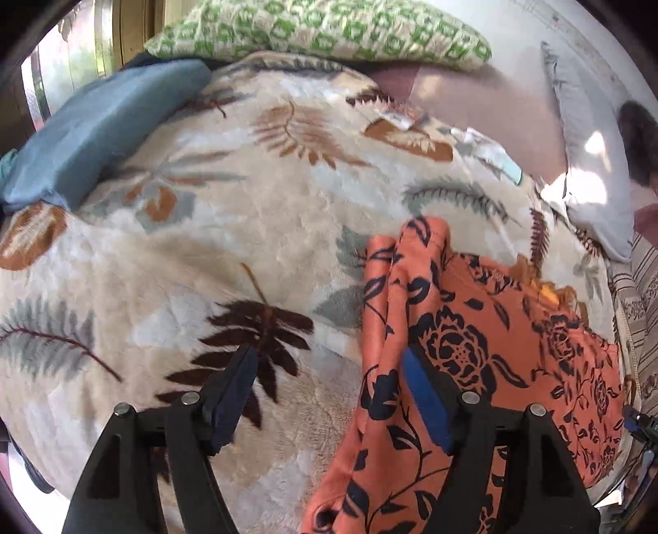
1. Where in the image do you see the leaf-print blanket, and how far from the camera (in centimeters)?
<246, 229>, 18 centimeters
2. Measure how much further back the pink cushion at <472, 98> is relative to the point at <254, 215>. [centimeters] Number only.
16
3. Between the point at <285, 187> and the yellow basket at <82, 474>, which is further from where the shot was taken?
not in frame
